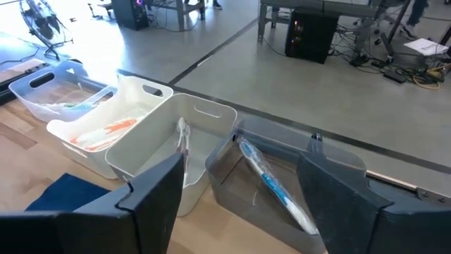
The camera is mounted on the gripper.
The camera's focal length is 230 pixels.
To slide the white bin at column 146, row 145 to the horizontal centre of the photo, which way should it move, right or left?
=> Right
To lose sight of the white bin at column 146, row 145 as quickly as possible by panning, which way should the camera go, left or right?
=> Right
